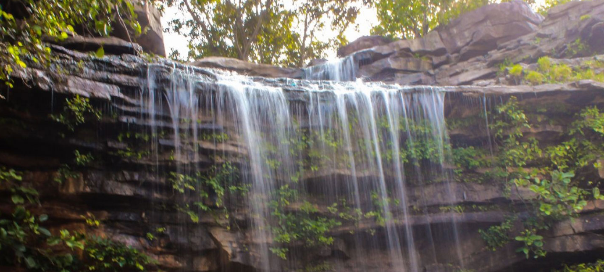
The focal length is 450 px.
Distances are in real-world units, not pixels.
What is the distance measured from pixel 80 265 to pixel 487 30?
519 inches

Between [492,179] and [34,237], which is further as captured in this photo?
[492,179]

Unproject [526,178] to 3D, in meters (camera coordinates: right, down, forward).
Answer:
(4.91, 0.92, 9.80)

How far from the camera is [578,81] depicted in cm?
1044

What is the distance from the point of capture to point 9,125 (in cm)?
713

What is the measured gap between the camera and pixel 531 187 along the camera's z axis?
9.37 meters

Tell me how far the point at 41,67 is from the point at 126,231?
2.96 meters

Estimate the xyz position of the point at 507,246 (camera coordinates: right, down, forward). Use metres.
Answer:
(4.38, 2.35, 9.53)

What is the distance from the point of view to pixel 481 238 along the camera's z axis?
9.84 meters

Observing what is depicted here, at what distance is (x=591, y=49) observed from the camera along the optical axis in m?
13.1

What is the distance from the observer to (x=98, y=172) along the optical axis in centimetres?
772

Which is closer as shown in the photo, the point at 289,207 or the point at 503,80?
the point at 289,207

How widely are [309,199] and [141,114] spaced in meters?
3.80

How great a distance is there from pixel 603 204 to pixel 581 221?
0.64 m

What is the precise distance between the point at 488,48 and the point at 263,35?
876cm

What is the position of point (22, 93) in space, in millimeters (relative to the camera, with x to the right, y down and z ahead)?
(-4397, -659, 7095)

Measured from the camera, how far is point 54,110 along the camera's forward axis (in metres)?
7.33

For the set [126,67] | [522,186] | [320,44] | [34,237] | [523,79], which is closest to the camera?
[34,237]

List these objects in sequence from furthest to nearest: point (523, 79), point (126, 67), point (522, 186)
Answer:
point (523, 79), point (522, 186), point (126, 67)

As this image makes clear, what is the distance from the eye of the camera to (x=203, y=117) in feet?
29.4

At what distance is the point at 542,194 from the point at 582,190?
101 cm

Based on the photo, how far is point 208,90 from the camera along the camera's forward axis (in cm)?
907

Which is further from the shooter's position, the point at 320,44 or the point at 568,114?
the point at 320,44
